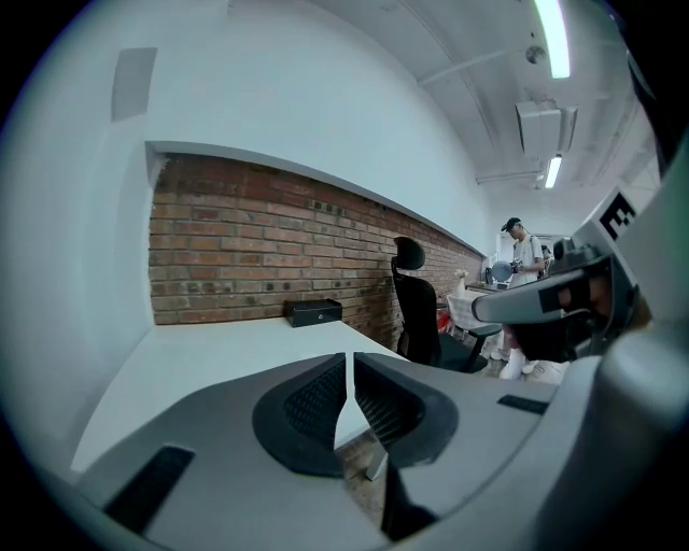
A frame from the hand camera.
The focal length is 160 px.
### So how far away from us is the point at x=439, y=244 in this picture?
1.71 metres

### If you stretched a string from the point at x=450, y=144 straight to the point at x=454, y=301, how long would it be?
1.99 metres

### Please report the distance between the lens and the point at x=229, y=231.
0.57 metres

### Could you figure out which of the point at x=454, y=301 and the point at x=494, y=242 is farther away?
The point at x=494, y=242

